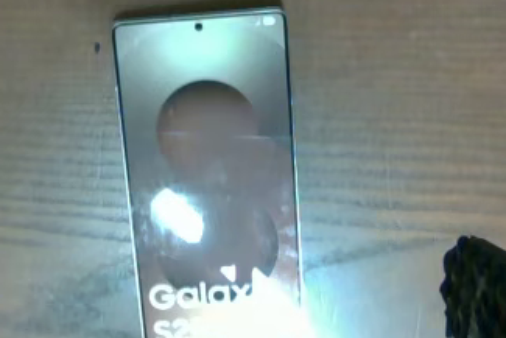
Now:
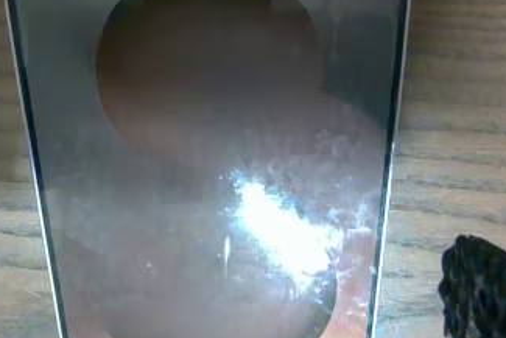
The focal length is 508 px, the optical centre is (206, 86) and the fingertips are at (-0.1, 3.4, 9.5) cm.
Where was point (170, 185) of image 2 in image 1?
[192, 186]
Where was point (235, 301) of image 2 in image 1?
[227, 250]
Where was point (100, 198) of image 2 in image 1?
[159, 194]
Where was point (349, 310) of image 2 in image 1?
[286, 252]
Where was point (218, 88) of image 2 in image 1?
[211, 137]
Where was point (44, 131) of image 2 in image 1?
[134, 162]
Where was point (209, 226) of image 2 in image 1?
[211, 207]
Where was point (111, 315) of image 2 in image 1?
[163, 261]
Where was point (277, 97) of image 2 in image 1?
[238, 140]
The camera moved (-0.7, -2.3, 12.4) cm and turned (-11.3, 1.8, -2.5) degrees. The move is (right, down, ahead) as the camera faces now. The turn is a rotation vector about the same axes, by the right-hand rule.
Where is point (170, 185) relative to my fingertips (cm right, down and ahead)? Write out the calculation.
In image 1: (192, 186)
Lens distortion: small
With the camera's turn undone = (192, 186) rotated by (11.3, -1.8, 2.5) degrees = (174, 84)
Disparity in y = 84 - 185 = -101 px
Pixels from centre = 84 - 86 = -2 px
Depth = (focal length * move down - pixels from centre * move ahead) / disparity = (508 * (-2.3) - (-2) * 12.4) / (-101) = (-1168.4 - (-24.8)) / (-101) = -1143.6 / (-101) = 11.3 cm
Right of the camera = (x - centre x) * depth / focal length = (170 - 206) * 11.3 / 508 = -0.8 cm
Down from the camera = (y - centre y) * depth / focal length = (185 - 86) * 11.3 / 508 = 2.2 cm
Offset = (right, down, depth) - fingertips = (-0.8, 2.2, 11.3) - (-0.1, 3.4, 9.5) = (-0.7, -1.2, 1.8) cm
Between the fingers? no
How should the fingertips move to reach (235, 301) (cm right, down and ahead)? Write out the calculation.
In image 1: (227, 250)
Lens distortion: small
With the camera's turn undone = (227, 250) rotated by (11.3, -1.8, 2.5) degrees = (206, 145)
Disparity in y = 145 - 301 = -156 px
Pixels from centre = 145 - 86 = 59 px
Depth = (focal length * move down - pixels from centre * move ahead) / disparity = (508 * (-2.3) - 59 * 12.4) / (-156) = (-1168.4 - 731.6) / (-156) = -1900 / (-156) = 12.2 cm
Right of the camera = (x - centre x) * depth / focal length = (235 - 206) * 12.2 / 508 = 0.7 cm
Down from the camera = (y - centre y) * depth / focal length = (301 - 86) * 12.2 / 508 = 5.2 cm
Offset = (right, down, depth) - fingertips = (0.7, 5.2, 12.2) - (-0.1, 3.4, 9.5) = (0.8, 1.8, 2.7) cm
Between the fingers? no
